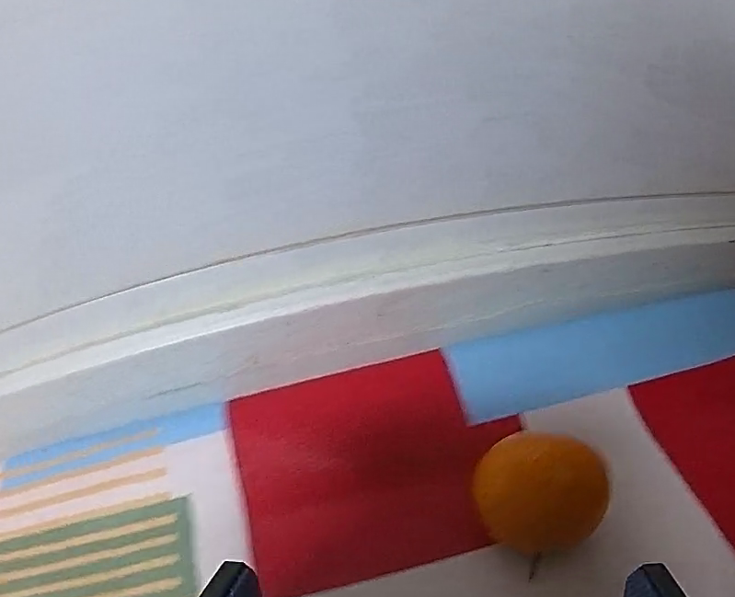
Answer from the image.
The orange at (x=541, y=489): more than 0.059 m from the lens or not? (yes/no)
yes
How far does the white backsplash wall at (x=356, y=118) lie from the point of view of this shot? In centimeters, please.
19.8
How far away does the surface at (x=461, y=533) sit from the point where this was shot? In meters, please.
0.167
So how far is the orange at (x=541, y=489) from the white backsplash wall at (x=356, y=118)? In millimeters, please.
140
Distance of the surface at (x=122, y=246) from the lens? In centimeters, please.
20.1
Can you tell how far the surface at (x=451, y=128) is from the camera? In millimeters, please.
207
